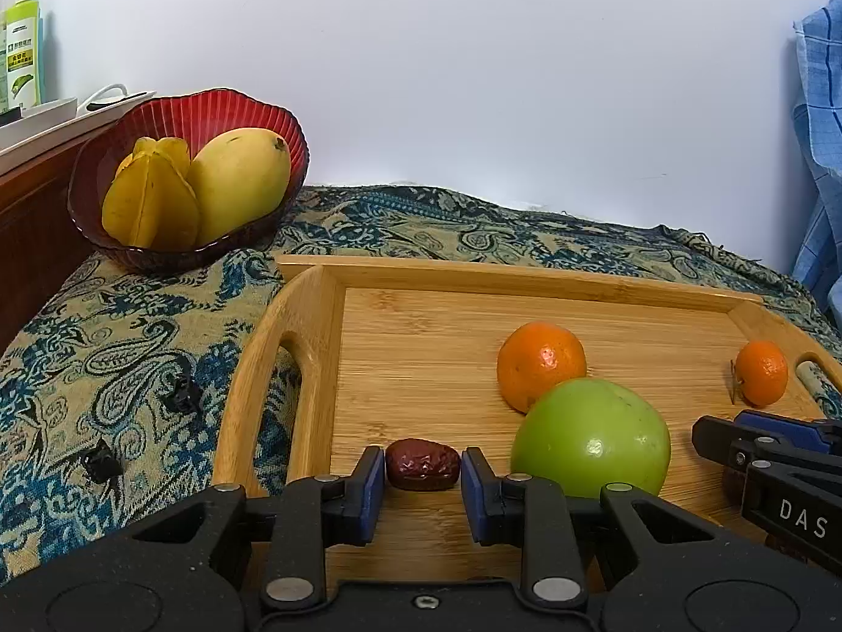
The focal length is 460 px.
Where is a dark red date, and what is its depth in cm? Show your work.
Pixel: (422, 472)
Endpoints: (422, 439), (422, 491)
Apparent size = 491 - 439 = 52 px
Physical size: about 1.9 cm
Depth = focal length * physical size / apparent size = 460 * 1.9 / 52 = 16.8 cm
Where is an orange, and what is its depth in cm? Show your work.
Pixel: (541, 365)
Endpoints: (497, 387), (575, 337)
Apparent size = sqrt((575 - 497)^2 + (387 - 337)^2) = 93 px
Physical size: about 4.2 cm
Depth = focal length * physical size / apparent size = 460 * 4.2 / 93 = 20.8 cm
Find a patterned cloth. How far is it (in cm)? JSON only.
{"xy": [93, 378], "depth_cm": 21.3}
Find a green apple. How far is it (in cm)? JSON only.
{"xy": [591, 439], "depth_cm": 13.7}
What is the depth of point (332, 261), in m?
0.273
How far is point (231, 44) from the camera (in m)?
0.438
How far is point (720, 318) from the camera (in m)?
0.311
